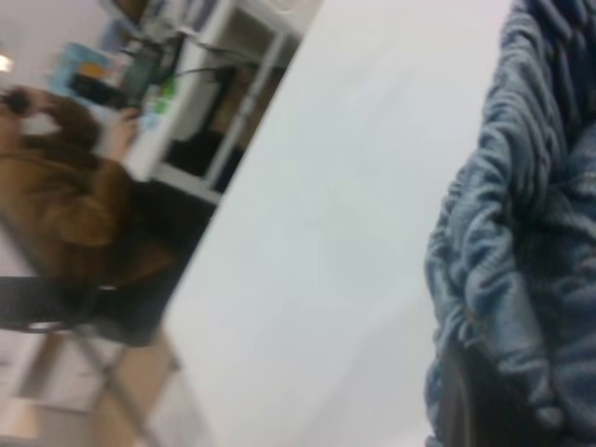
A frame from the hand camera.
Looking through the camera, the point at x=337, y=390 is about 0.46 m away.
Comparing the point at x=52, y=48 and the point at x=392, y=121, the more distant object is the point at x=52, y=48.
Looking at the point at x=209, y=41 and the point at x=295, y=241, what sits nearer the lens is the point at x=295, y=241.
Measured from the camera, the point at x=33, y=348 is 3.05 m away.
